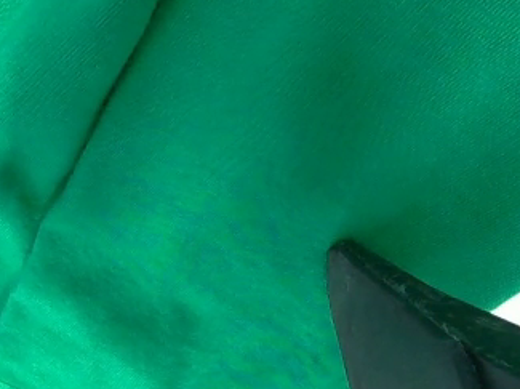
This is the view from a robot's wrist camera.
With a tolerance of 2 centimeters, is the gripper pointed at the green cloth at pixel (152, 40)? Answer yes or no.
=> no
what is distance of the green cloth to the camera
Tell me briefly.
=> Maybe 12.5 centimeters.
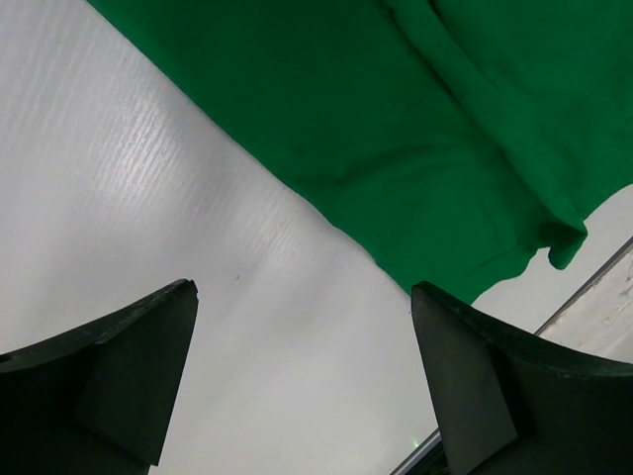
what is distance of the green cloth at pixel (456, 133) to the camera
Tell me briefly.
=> Maybe 21.2 centimeters.
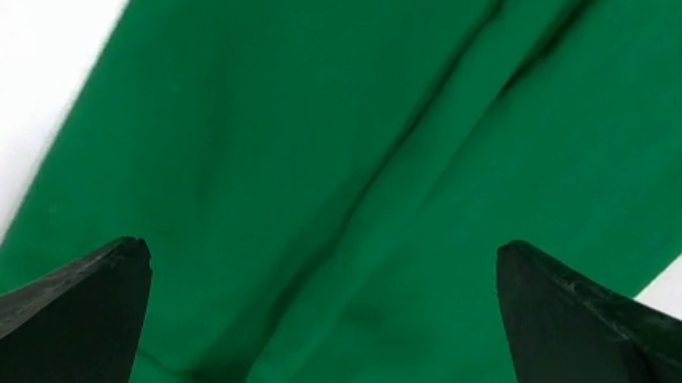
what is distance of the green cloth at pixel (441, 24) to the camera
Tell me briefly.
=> Maybe 19.4 centimeters.
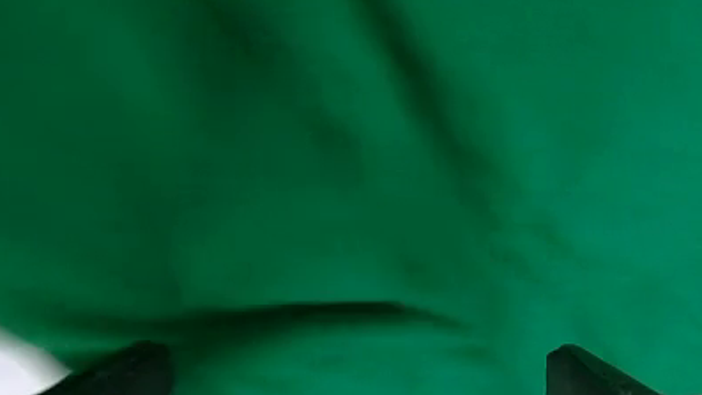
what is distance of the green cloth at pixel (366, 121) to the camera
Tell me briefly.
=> Maybe 13.6 centimeters.
